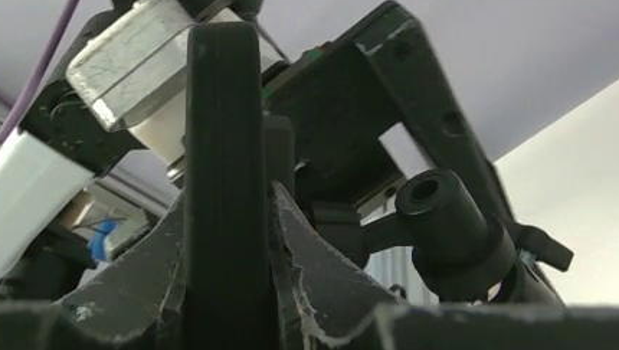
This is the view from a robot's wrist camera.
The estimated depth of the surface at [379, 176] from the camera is 27.2 centimetres.
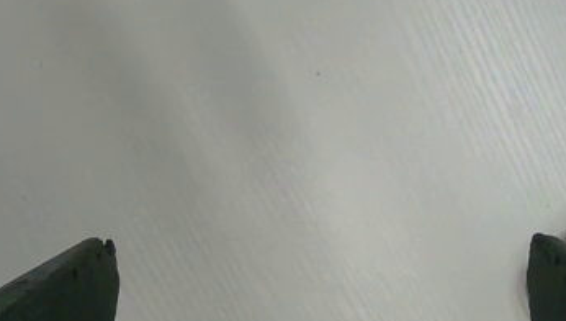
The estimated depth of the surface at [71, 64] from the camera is 27.2 centimetres.
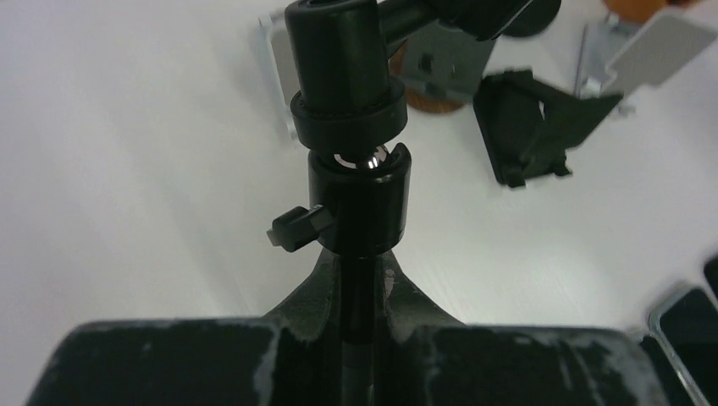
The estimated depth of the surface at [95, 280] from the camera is 28.2 centimetres.
